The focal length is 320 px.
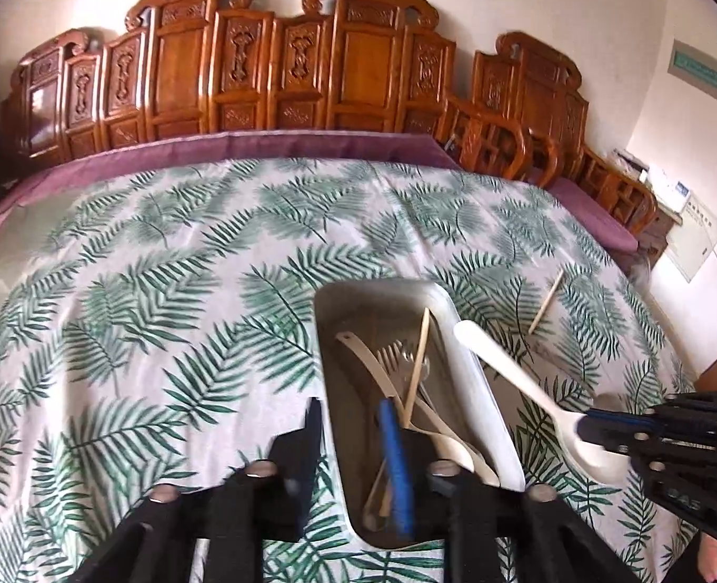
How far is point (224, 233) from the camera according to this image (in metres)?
0.39

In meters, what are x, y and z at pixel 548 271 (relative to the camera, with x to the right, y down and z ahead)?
(0.299, -0.038, 0.450)

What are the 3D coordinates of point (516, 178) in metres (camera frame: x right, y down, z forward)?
(0.437, -0.324, 0.788)

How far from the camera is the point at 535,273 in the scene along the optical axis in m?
0.44

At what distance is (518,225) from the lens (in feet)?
1.77

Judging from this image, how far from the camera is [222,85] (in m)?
0.95

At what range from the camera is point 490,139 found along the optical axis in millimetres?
873

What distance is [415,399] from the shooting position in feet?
0.82

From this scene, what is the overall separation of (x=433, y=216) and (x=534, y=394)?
361 millimetres

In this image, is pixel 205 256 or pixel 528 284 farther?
pixel 528 284

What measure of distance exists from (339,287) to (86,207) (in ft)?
1.71

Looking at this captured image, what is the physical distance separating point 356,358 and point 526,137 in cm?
78.9

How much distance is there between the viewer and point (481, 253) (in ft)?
1.45

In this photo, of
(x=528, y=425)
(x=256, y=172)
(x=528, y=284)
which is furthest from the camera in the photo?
(x=256, y=172)

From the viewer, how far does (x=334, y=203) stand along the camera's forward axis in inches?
18.75

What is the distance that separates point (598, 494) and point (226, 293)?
0.44m

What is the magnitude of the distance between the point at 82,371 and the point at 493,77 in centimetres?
158.0

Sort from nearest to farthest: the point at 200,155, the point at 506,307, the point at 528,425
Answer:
the point at 528,425 → the point at 506,307 → the point at 200,155

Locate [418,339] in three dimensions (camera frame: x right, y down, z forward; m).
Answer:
(0.057, 0.045, 0.300)

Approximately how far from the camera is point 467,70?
1.10 metres

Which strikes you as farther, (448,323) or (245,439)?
(448,323)

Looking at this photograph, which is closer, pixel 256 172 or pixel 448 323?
pixel 448 323

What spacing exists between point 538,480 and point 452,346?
0.15m
